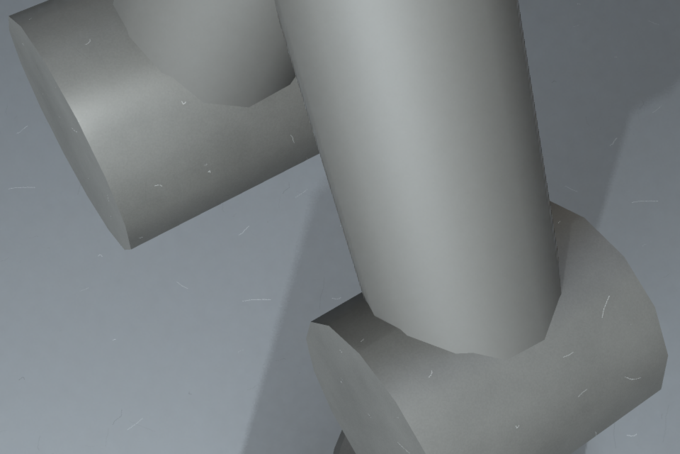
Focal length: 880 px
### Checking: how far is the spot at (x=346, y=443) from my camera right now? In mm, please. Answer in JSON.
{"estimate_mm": 530}

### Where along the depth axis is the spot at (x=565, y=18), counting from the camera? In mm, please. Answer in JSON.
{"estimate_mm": 803}

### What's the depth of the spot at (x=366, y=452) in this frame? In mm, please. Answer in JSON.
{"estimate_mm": 409}

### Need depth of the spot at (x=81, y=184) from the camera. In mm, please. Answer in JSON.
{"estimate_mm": 420}

